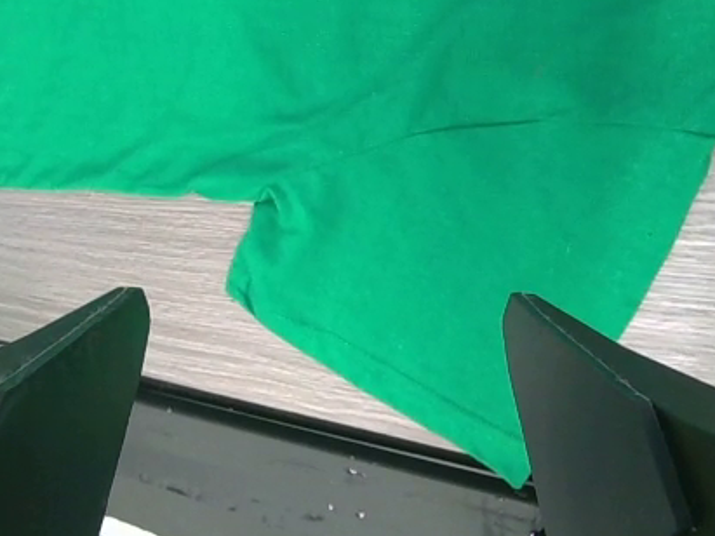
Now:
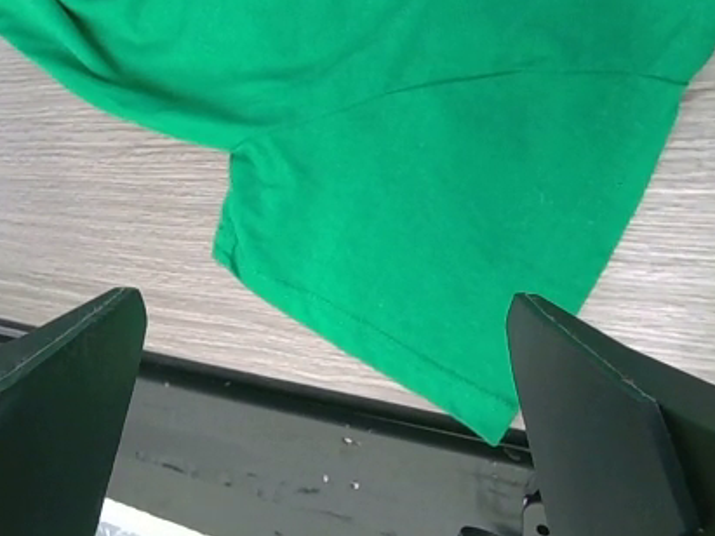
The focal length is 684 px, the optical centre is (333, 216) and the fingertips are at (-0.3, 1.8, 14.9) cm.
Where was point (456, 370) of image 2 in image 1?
[478, 413]
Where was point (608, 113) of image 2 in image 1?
[638, 166]
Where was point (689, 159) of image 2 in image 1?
[703, 211]
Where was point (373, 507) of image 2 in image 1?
out of view
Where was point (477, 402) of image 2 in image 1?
[500, 445]
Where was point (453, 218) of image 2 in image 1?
[474, 263]
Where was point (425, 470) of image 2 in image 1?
[431, 503]
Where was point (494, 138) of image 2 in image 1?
[518, 185]
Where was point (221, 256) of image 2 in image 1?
[236, 293]
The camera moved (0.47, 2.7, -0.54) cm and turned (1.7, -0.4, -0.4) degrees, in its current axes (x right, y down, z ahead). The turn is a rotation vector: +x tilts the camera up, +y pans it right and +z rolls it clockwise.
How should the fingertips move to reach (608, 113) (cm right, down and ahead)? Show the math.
In image 1: (638, 166)
Lens distortion: small
Corrected for the turn = (638, 166) rotated by (-1.7, 0.4, 0.4) degrees = (643, 188)
Parallax in y = 188 - 113 = 75 px
Pixels from centre = 188 - 216 = -28 px
Depth = (focal length · move down - pixels from centre · move ahead) / parallax = (684 · 2.7 - (-28) · (-0.54)) / 75 = (1846.8 - 15.12) / 75 = 1831.68 / 75 = 24.4 cm
Right of the camera = (x - centre x) · depth / focal length = (608 - 333) · 24.4 / 684 = 9.8 cm
Down from the camera = (y - centre y) · depth / focal length = (113 - 216) · 24.4 / 684 = -3.7 cm
Offset = (right, down, depth) - fingertips = (9.8, -3.7, 24.4) - (-0.3, 1.8, 14.9) = (10.1, -5.5, 9.5) cm
Would the fingertips close on that exact spot? no
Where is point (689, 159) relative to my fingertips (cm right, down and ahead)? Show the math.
In image 1: (703, 211)
Lens distortion: small
Corrected for the turn = (703, 211) rotated by (-1.7, 0.4, 0.4) degrees = (709, 234)
Parallax in y = 234 - 159 = 75 px
Pixels from centre = 234 - 216 = 18 px
Depth = (focal length · move down - pixels from centre · move ahead) / parallax = (684 · 2.7 - 18 · (-0.54)) / 75 = (1846.8 - (-9.72)) / 75 = 1856.52 / 75 = 24.8 cm
Right of the camera ≈ 13.1 cm
Down from the camera ≈ -2.1 cm
Offset = (right, down, depth) - fingertips = (13.1, -2.1, 24.8) - (-0.3, 1.8, 14.9) = (13.4, -3.9, 9.9) cm
Would the fingertips close on that exact spot? no
